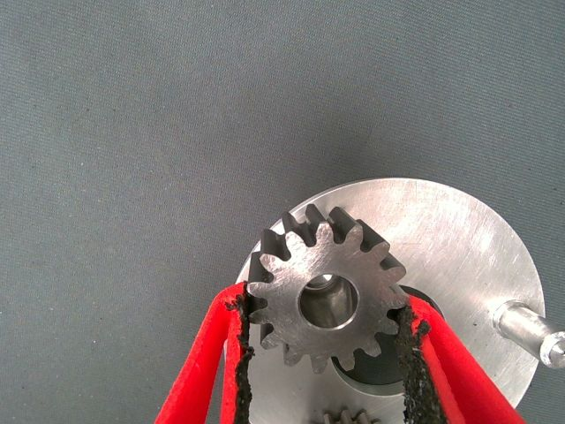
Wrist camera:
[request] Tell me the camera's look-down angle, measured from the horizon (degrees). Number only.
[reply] 81
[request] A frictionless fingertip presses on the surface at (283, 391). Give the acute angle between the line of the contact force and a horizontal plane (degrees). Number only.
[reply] 89
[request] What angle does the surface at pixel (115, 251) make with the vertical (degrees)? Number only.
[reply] 90
